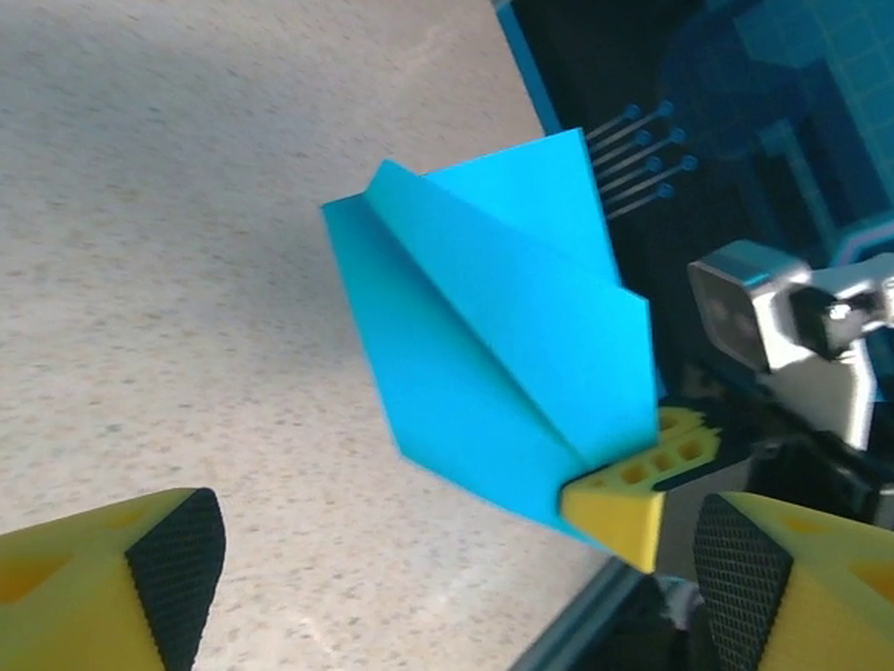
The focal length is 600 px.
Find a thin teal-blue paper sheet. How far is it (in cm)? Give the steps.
Position in the image: (505, 336)
Edge pixels: (375, 382), (635, 295)
Size in pixels = √((635 - 375)² + (382 - 295)²) = 274 px
Actual size ≈ 9.6 cm
Distance from the camera = focal length · actual size / size in pixels = 600 · 9.6 / 274 = 21.0 cm
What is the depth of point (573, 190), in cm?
21.6
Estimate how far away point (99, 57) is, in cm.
37.3
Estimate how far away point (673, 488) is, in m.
0.21
